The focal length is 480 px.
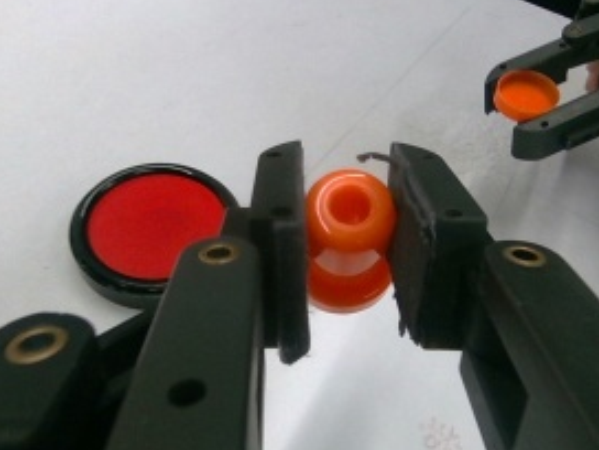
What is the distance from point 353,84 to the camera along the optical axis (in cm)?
30.4

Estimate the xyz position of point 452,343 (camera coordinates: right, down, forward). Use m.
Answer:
(0.028, 0.022, 0.087)

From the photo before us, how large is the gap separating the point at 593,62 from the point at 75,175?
25.8cm

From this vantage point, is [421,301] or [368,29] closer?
[421,301]

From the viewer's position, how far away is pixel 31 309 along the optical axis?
0.177 m

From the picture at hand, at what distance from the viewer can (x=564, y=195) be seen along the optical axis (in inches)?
10.54

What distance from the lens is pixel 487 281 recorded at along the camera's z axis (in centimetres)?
7.4

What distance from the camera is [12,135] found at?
9.08 inches

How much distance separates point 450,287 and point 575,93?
33.3cm

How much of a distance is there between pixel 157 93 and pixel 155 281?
0.431ft

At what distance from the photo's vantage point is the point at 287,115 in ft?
0.896

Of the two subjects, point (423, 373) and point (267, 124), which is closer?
point (423, 373)

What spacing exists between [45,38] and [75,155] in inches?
4.09

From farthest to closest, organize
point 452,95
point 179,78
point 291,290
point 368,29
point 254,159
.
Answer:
1. point 368,29
2. point 452,95
3. point 179,78
4. point 254,159
5. point 291,290

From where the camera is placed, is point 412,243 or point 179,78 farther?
point 179,78

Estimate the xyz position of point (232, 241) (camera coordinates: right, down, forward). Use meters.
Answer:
(-0.011, 0.003, 0.080)

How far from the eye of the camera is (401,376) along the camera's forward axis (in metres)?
0.183

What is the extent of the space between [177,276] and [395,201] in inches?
2.03

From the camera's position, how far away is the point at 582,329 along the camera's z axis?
2.34 inches

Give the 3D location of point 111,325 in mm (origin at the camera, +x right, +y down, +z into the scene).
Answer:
(-70, 37, 178)

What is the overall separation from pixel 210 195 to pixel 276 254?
0.444 ft

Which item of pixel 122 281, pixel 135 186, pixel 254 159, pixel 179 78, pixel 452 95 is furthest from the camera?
pixel 452 95

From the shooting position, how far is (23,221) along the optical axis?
7.93 inches
